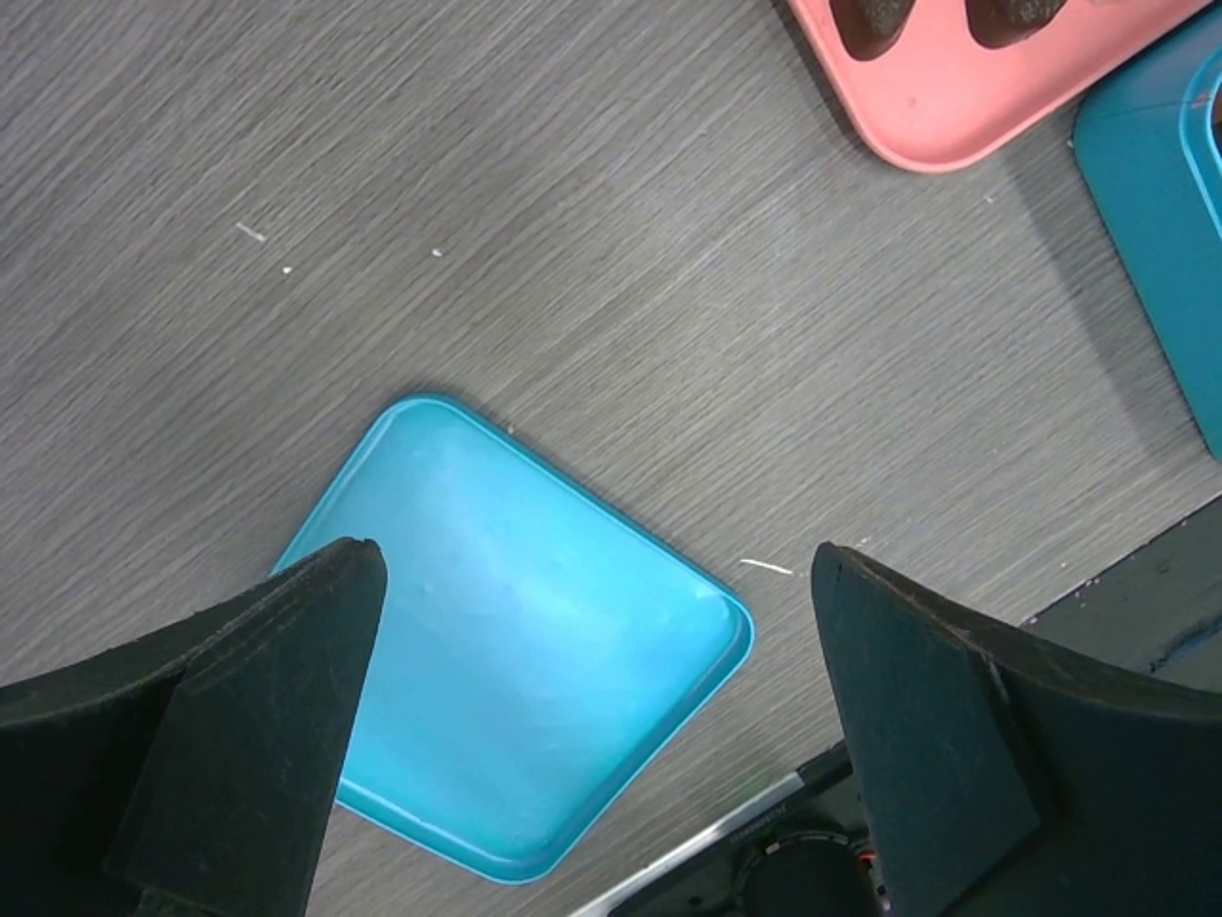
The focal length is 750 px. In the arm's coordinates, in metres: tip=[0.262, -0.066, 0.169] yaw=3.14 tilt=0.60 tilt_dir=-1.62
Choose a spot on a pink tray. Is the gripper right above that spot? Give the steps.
Pink tray: at (940, 100)
Going straight down, the gripper lands at: (586, 400)
Gap right in the image ≈ 0.128 m
Gap up in the image ≈ 0.110 m
Image right, in the arm's axes = (cos(yaw), sin(yaw)) = (cos(3.14), sin(3.14)) = (-1.000, 0.002)
Image up, in the arm's axes = (-sin(yaw), cos(yaw)) = (-0.002, -1.000)
Move = gap right · image right + gap up · image up = 0.128 · (-1.000, 0.002) + 0.110 · (-0.002, -1.000) = (-0.128, -0.110) m
Target = tip + move = (0.262, -0.066) + (-0.128, -0.110) = (0.134, -0.176) m
Length of the move = √((-0.128)² + (-0.110)²) = 0.169 m
Lined up (within 0.02 m)? 0.169 ≥ 0.02, so no
